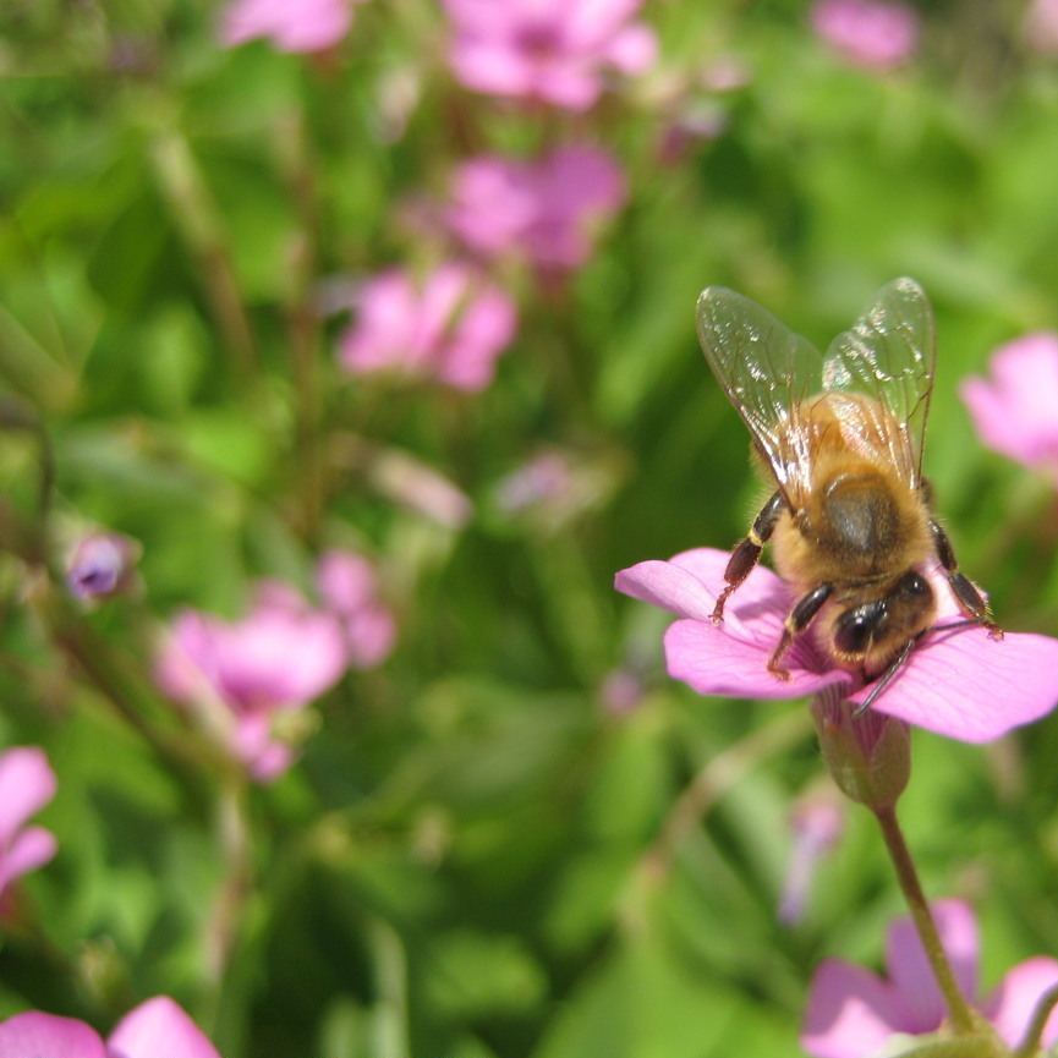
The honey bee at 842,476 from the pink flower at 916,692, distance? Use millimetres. About 11 mm.
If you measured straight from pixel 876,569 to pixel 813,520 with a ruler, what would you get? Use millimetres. About 3 mm.
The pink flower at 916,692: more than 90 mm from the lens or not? No.
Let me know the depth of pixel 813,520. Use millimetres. About 59 mm.
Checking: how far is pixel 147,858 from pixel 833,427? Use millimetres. About 36 mm.
